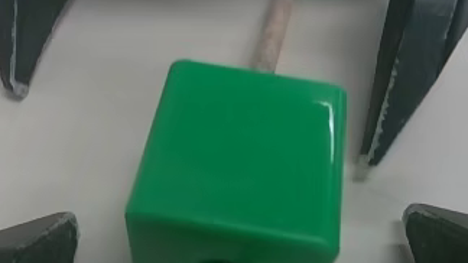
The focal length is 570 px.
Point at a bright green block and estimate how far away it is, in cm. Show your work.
Location: (237, 185)
Edge pixels: (140, 169), (340, 206)
Size in the image = √((340 - 140)² + (206 - 169)²) = 203 px
Physical size ≈ 2.9 cm
Distance from the camera = focal length × physical size / size in the image = 570 × 2.9 / 203 = 8.1 cm
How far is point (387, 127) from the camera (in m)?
0.103
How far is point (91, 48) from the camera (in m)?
0.131
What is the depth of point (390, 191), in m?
0.112
